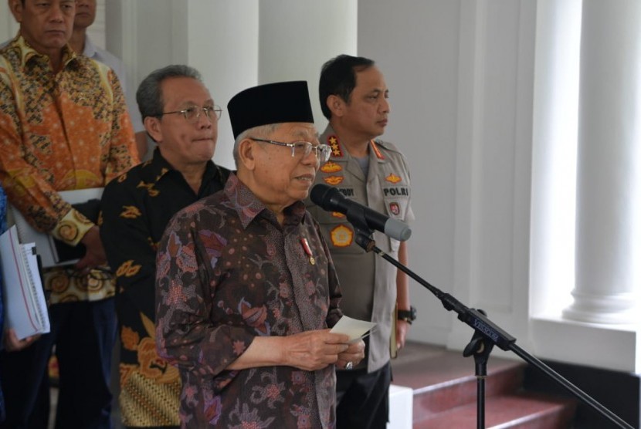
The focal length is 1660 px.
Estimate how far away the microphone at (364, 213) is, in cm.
407.1
